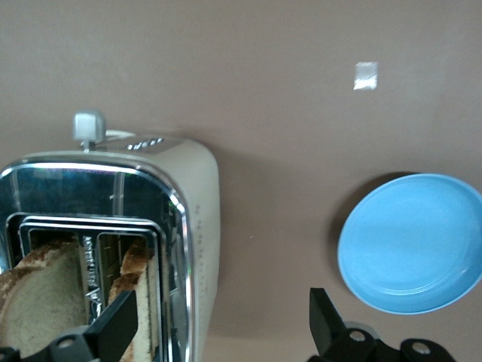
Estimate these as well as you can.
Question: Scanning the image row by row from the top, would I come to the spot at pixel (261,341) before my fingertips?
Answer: No.

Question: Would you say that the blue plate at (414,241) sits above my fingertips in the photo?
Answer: Yes.

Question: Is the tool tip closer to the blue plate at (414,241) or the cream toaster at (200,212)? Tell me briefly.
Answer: The closer one is the cream toaster.

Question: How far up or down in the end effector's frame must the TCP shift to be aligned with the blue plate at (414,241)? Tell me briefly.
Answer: Go 0.035 m down.

